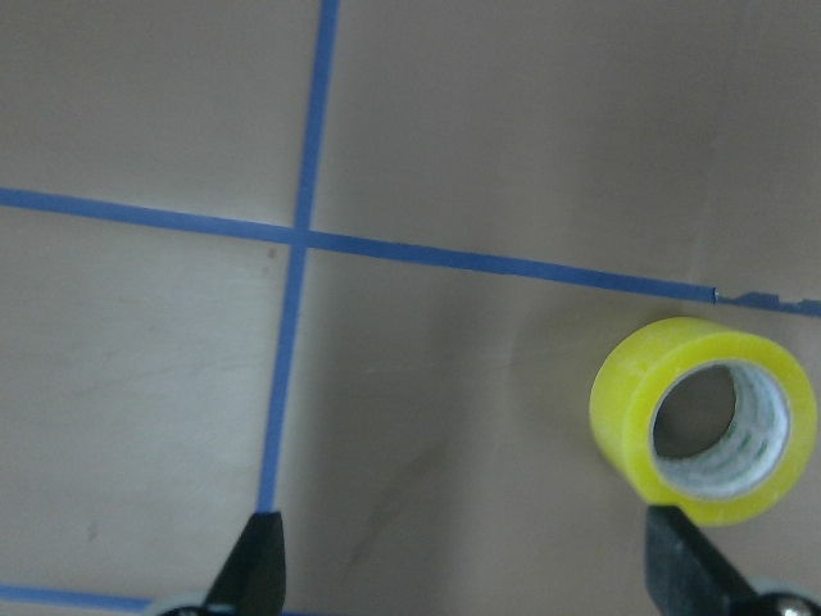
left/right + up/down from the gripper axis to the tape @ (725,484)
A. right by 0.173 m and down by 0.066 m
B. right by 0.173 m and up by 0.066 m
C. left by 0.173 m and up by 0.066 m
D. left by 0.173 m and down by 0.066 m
A. right by 0.173 m and down by 0.066 m
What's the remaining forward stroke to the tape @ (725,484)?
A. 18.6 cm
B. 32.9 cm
A. 18.6 cm
